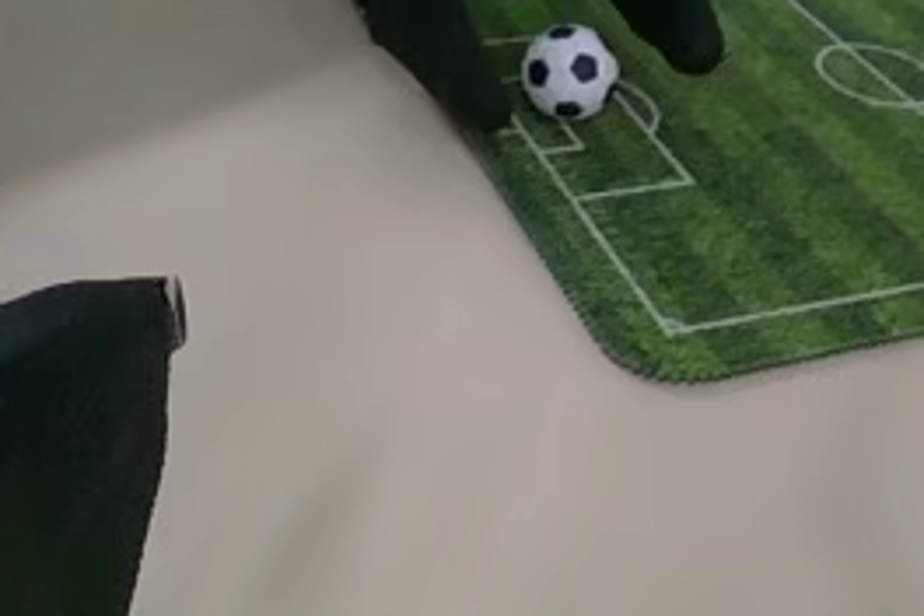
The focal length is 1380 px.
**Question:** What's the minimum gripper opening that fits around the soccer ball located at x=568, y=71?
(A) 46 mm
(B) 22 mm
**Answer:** (B) 22 mm

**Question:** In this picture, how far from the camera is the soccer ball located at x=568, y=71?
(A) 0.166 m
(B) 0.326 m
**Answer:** (B) 0.326 m

